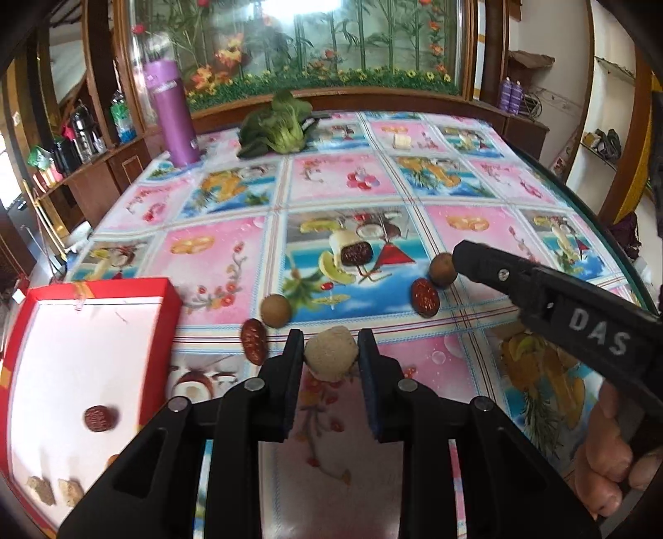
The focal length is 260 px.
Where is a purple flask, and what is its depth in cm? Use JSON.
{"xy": [170, 118], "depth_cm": 32.8}
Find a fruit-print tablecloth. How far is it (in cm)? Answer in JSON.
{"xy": [352, 178], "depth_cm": 30.5}
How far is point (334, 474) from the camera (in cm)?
10.5
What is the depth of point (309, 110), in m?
0.36
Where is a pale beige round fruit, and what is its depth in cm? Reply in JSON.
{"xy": [331, 357], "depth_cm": 10.7}
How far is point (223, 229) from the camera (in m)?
0.25
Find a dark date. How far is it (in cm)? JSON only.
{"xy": [356, 253], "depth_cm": 19.8}
